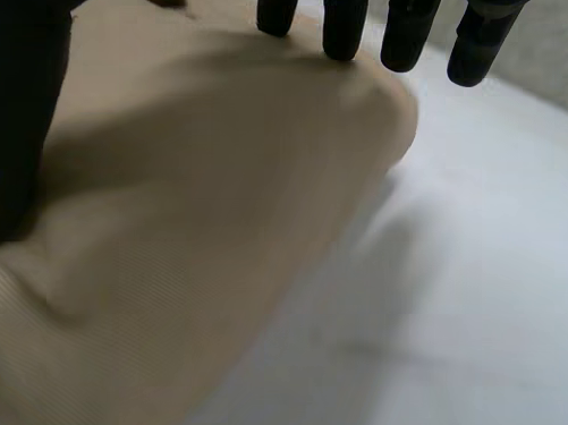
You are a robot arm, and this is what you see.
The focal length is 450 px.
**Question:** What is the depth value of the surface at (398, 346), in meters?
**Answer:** 0.156

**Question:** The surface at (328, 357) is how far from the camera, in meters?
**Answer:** 0.143

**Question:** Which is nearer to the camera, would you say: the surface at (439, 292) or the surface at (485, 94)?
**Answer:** surface at (439, 292)

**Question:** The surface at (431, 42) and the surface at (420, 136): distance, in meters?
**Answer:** 0.348

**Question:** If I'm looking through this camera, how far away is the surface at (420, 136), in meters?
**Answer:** 0.313

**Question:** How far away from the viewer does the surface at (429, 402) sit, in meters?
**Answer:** 0.141

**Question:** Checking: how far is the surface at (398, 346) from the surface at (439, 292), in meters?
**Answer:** 0.040

